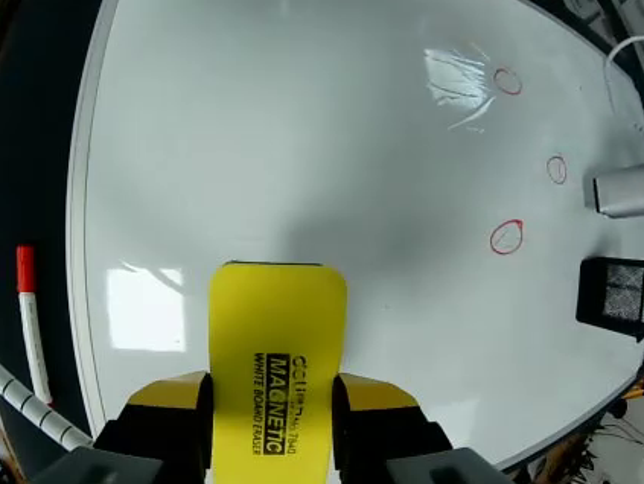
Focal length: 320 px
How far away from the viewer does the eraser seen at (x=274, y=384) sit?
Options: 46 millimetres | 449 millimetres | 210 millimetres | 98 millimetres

98 millimetres

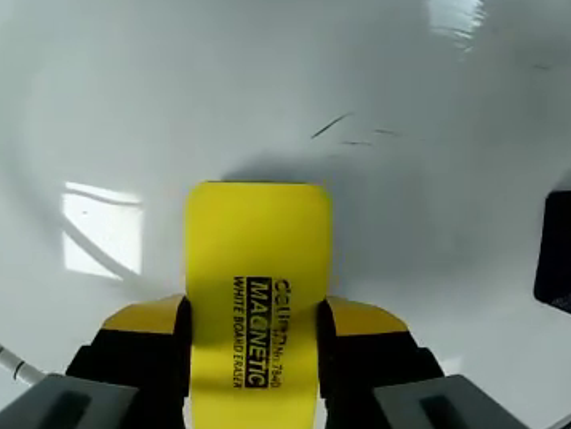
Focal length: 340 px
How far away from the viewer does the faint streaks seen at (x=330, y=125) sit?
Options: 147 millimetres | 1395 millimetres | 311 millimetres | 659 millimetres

147 millimetres

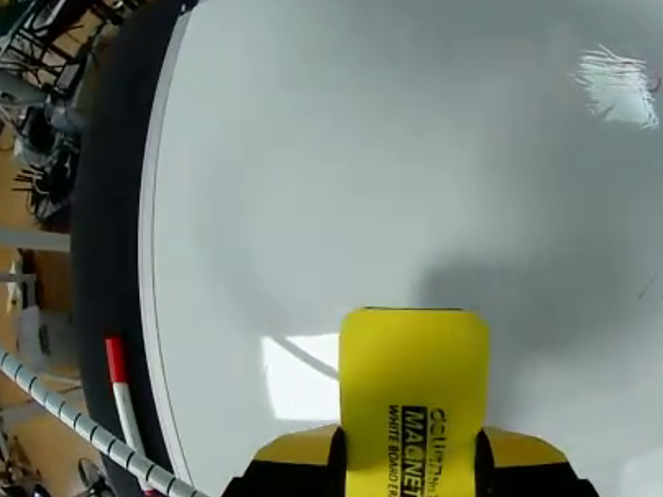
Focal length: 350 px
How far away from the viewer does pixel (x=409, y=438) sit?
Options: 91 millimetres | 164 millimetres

91 millimetres

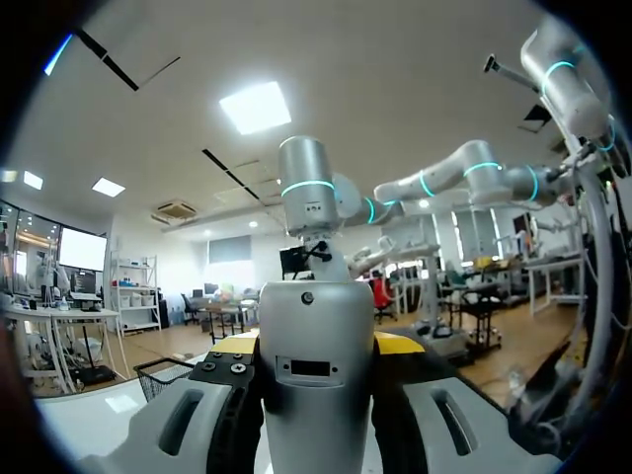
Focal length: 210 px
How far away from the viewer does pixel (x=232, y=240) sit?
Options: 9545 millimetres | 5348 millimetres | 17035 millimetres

5348 millimetres

